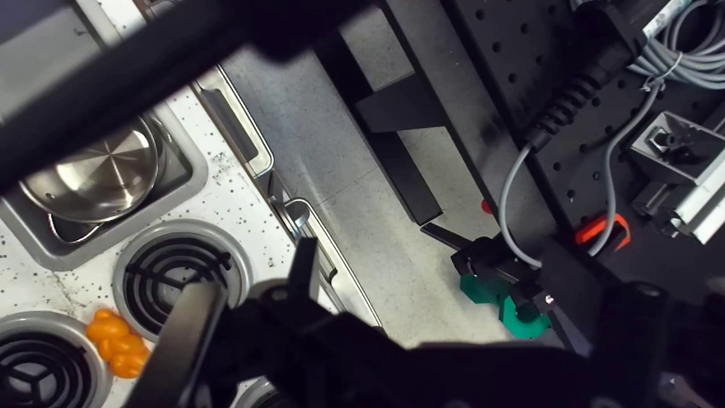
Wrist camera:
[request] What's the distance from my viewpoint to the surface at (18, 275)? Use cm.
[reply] 40.1 cm
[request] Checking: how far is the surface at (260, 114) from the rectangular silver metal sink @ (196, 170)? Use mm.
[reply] 570 mm
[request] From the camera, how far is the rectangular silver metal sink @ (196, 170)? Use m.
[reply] 0.407 m
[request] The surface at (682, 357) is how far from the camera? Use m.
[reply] 0.114 m
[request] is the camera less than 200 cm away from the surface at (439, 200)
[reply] yep
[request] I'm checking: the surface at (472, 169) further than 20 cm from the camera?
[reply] yep
